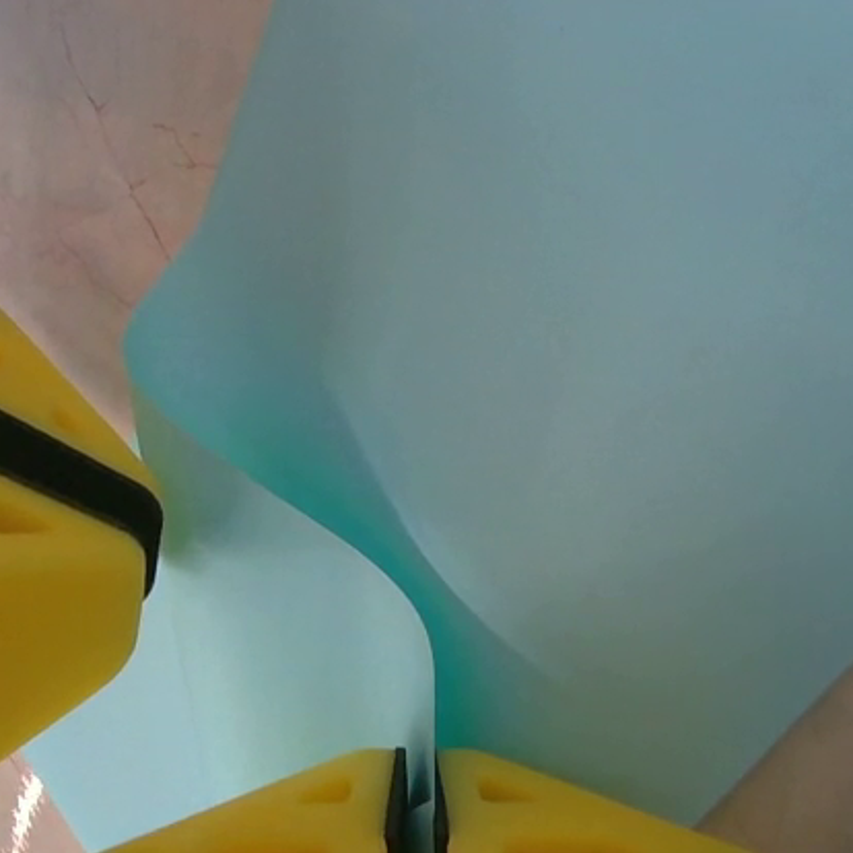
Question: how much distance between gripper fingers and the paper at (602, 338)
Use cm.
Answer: 5.4 cm.

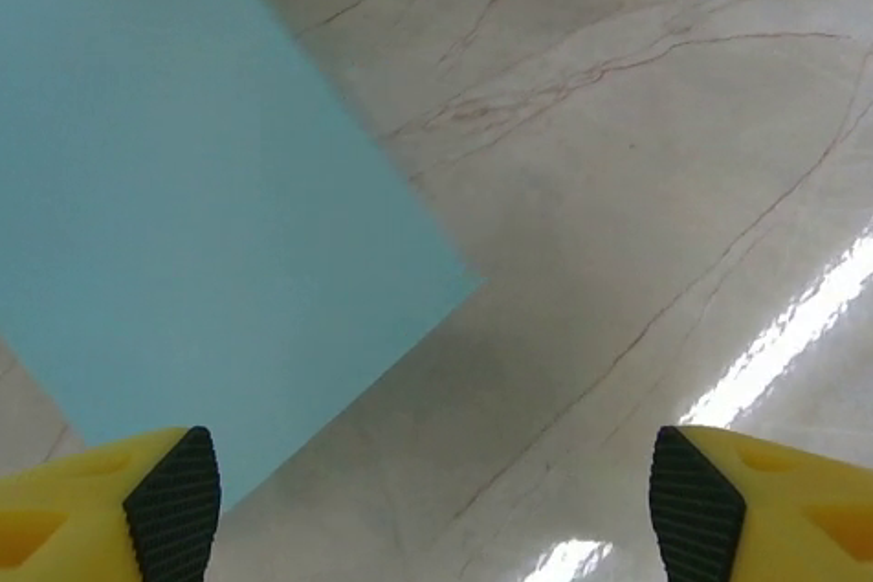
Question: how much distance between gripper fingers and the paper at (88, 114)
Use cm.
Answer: 8.3 cm.

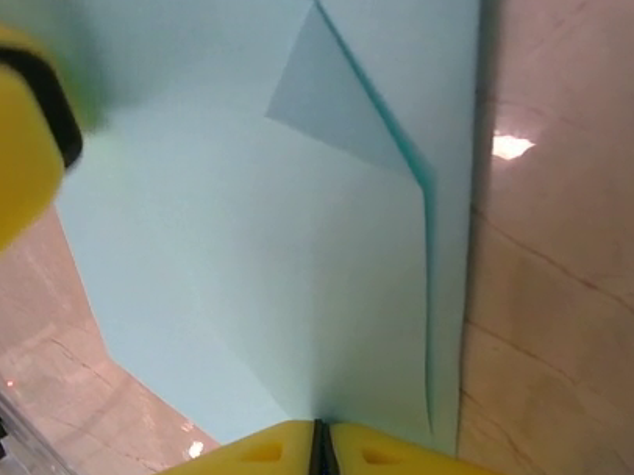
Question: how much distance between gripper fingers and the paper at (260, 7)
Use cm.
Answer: 6.5 cm.

